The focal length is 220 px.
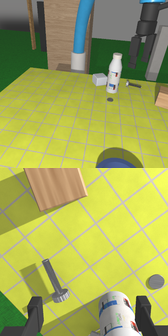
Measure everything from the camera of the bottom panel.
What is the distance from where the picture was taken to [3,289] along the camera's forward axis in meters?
0.31

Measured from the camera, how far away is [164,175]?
0.26m

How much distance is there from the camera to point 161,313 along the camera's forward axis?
12.32 inches

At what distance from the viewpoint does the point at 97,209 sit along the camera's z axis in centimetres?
27.6

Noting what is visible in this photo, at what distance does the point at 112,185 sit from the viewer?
10.54 inches

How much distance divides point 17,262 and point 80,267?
86mm

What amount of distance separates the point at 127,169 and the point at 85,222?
0.08 m

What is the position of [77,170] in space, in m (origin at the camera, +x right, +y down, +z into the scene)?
(-0.006, -0.080, 0.215)

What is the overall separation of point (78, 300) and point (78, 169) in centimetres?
17.9

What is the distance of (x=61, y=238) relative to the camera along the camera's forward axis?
28.8cm

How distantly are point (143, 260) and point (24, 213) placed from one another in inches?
6.57

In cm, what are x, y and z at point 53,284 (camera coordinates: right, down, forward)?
(-3.9, 4.4, 28.8)

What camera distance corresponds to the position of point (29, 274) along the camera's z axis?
0.992 ft

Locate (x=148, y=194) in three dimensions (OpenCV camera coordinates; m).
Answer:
(0.080, -0.071, 0.269)

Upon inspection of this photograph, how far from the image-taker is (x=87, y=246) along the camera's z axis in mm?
289

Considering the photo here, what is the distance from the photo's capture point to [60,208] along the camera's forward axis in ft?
0.91

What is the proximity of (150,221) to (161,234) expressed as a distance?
22 mm

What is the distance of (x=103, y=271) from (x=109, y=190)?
108 millimetres
